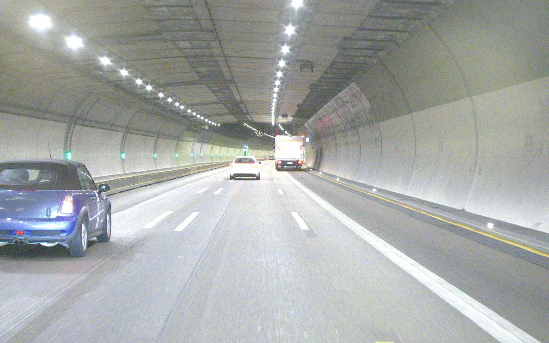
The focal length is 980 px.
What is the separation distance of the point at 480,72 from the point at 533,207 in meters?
5.40

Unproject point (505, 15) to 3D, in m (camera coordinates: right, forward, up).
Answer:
(4.71, 19.79, 3.07)

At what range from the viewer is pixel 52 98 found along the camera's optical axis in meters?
43.4

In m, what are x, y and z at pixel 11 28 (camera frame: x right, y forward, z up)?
(-7.17, 26.89, 3.81)

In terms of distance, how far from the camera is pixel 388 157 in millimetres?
45311

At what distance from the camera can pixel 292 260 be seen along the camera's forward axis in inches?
552

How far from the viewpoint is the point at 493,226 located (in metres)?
19.7

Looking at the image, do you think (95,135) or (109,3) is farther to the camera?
(95,135)

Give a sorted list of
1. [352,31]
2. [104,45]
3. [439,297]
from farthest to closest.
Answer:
[104,45]
[352,31]
[439,297]

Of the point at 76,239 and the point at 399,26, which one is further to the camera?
the point at 399,26

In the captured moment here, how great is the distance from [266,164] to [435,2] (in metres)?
36.0

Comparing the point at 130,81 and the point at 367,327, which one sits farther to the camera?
the point at 130,81

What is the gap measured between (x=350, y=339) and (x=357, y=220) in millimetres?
14385

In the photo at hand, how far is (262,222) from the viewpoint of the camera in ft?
70.7

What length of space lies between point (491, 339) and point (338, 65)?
32.1 m

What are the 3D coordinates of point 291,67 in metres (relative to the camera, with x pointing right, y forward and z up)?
(0.81, 41.91, 4.30)

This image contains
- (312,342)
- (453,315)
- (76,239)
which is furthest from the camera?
(76,239)

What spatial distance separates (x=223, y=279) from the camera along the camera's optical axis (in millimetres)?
11827

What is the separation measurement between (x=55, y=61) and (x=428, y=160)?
1394 cm

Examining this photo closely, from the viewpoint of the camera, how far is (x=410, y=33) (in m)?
28.4

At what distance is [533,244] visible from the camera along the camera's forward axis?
1657 centimetres

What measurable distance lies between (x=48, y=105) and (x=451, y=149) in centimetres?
2056

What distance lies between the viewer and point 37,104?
41.5 m
